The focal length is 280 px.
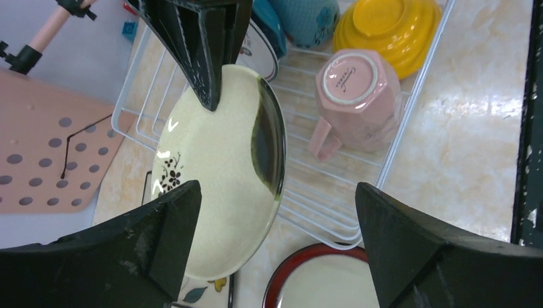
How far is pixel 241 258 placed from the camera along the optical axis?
16.0cm

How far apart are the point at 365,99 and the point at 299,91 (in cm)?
17.6

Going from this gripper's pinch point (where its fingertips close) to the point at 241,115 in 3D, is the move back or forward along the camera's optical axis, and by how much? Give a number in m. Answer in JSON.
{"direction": "forward", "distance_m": 0.051}

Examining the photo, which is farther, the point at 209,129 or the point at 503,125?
the point at 503,125

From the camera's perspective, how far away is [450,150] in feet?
1.017

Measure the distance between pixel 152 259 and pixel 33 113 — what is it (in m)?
0.510

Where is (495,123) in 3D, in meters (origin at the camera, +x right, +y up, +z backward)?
(0.236, 0.033, -0.295)

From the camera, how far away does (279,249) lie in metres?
0.384

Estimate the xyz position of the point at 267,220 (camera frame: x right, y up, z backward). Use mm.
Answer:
(-5, -38, -159)

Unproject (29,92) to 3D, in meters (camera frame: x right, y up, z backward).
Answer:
(-0.386, 0.096, -0.427)

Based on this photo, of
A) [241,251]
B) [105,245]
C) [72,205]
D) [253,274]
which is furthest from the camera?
[72,205]

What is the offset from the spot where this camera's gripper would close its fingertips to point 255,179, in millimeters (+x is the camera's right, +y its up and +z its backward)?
(-13, 3, -31)

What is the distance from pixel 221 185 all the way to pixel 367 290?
0.224 meters

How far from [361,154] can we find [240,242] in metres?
0.232

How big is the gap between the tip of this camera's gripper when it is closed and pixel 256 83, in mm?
73

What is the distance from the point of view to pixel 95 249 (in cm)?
6.5

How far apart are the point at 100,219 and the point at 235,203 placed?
21.06 inches

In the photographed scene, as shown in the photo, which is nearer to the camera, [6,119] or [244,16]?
[244,16]

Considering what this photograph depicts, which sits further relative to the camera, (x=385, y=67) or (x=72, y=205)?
(x=72, y=205)

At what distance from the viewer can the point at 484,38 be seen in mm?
313

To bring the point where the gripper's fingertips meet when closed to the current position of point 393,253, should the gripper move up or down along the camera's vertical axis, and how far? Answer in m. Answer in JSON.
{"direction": "down", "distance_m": 0.017}

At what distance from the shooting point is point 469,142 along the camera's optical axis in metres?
0.303

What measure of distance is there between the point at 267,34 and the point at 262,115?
0.180 metres

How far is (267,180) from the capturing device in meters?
0.170

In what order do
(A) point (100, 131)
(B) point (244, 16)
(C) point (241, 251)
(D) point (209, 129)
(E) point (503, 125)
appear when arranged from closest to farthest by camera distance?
(C) point (241, 251)
(B) point (244, 16)
(D) point (209, 129)
(E) point (503, 125)
(A) point (100, 131)

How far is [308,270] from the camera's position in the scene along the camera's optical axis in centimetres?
34.8

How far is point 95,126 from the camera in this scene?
0.527m
